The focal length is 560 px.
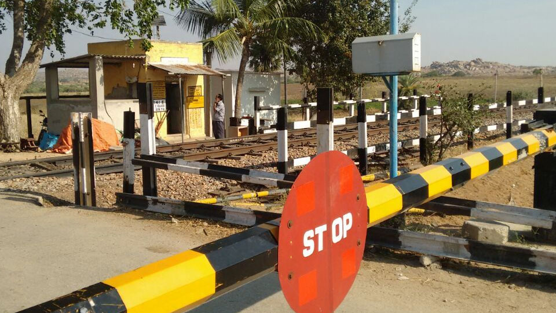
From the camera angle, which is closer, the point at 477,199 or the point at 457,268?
the point at 457,268

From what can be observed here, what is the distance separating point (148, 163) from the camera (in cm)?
637

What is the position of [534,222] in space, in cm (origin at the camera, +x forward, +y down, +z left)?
(422, 50, -194)

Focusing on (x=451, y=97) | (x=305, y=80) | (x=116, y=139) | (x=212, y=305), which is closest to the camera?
(x=212, y=305)

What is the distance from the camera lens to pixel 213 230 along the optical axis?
18.3 ft

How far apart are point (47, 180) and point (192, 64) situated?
41.2ft

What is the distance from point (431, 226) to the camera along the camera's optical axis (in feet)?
21.0

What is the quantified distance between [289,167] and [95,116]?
11.0 m

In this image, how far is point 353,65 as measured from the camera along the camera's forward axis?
549cm

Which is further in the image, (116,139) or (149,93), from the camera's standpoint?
(116,139)

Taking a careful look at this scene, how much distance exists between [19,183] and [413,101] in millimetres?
19583

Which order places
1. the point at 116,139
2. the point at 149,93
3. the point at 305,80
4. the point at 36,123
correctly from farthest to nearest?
the point at 36,123 > the point at 305,80 > the point at 116,139 > the point at 149,93

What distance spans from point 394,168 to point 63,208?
3.98 m

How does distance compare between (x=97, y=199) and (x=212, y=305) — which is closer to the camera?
(x=212, y=305)

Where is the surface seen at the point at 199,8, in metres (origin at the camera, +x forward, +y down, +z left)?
(24.56, -6.53, 3.46)

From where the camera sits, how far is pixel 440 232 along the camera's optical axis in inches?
233

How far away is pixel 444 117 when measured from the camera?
11.3 metres

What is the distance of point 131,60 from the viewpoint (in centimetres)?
2012

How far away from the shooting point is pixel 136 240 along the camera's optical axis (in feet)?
17.6

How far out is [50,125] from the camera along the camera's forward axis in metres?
20.1

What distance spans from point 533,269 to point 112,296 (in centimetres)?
344

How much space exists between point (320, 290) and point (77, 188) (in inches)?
235

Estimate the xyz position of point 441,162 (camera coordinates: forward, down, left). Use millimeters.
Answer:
(3320, 36, -976)
